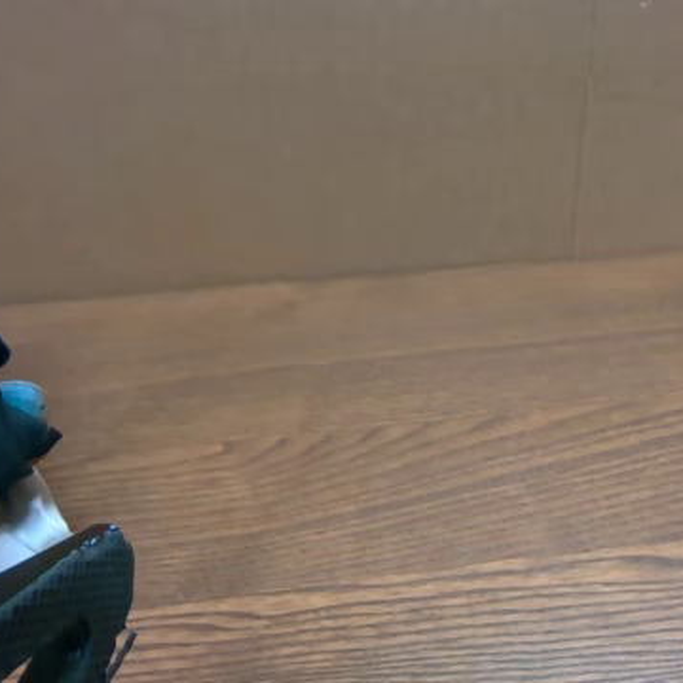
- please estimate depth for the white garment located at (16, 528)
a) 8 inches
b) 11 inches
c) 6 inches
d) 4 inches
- b
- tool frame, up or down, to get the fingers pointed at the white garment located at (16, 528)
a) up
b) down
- b
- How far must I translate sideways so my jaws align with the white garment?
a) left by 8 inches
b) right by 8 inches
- a
